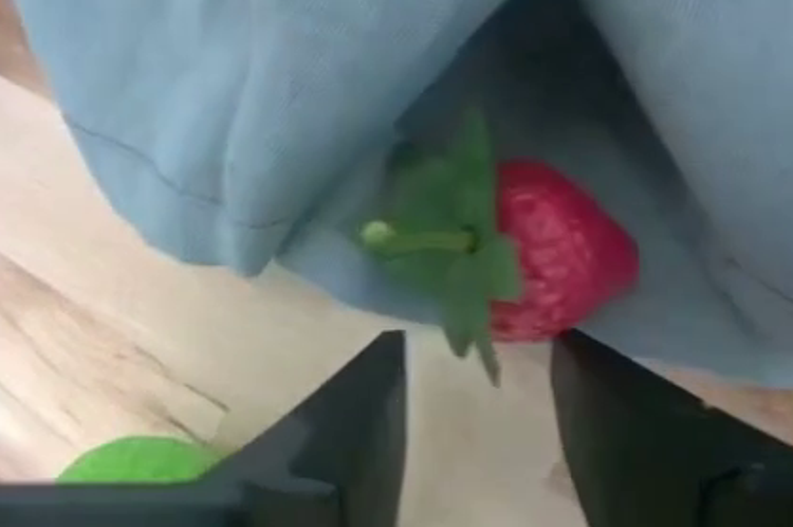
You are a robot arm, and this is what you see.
Q: Sweeping your eyes across from the right edge, would the green toy be seen before or after the midpoint?
A: after
Q: Approaching the green toy to sweep it over to the red strawberry at pixel 551,253: come at it from the left or right, in camera terms?
A: left
